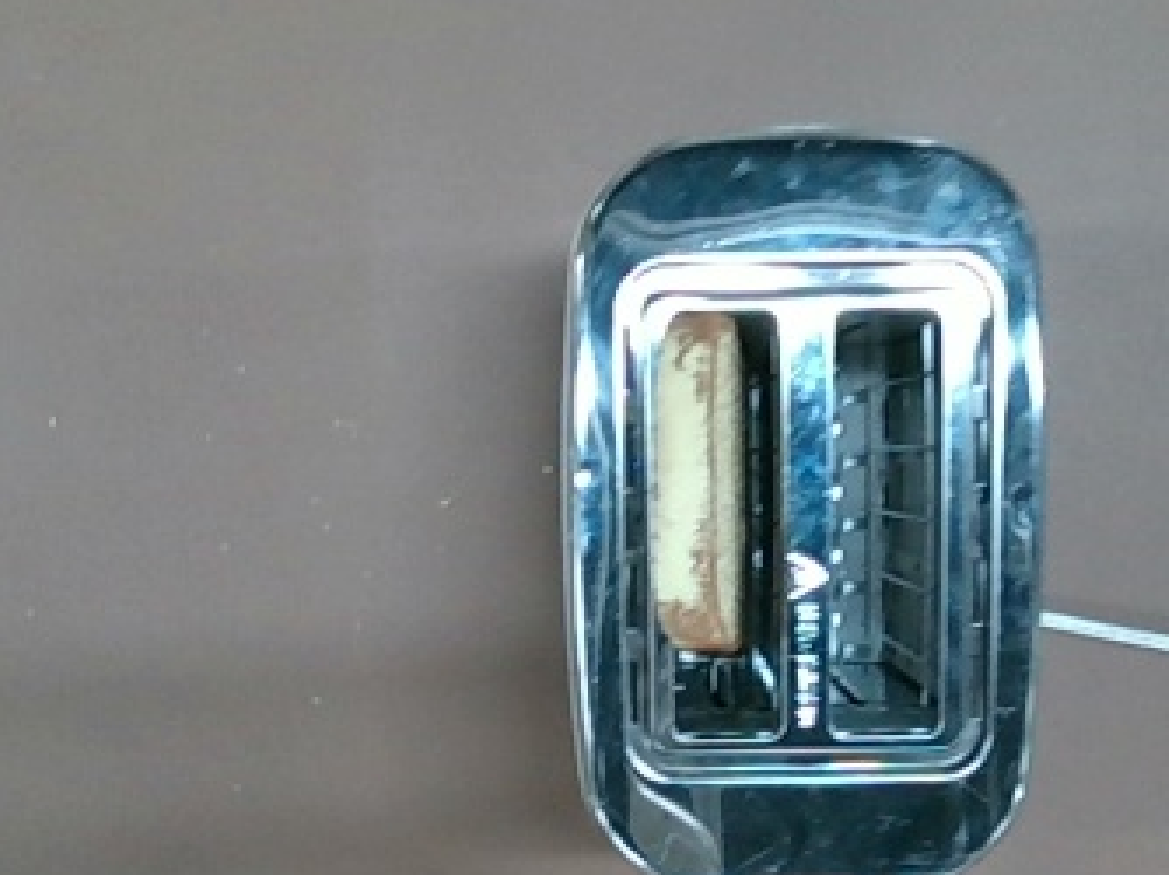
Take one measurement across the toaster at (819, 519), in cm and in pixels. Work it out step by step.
Physical span: about 15.3 cm
Opposite edges: (565, 519), (1037, 519)
Apparent span = 1037 - 565 = 472 px
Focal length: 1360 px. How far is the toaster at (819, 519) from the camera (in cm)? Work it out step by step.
Depth = focal length * physical span / apparent span = 1360 * 15.3 / 472 = 44.1 cm
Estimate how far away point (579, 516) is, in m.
0.434
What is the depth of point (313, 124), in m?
0.594
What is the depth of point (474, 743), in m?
0.628
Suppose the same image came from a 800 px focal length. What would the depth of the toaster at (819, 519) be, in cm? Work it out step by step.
Depth = focal length * physical span / apparent span = 800 * 15.3 / 472 = 25.9 cm
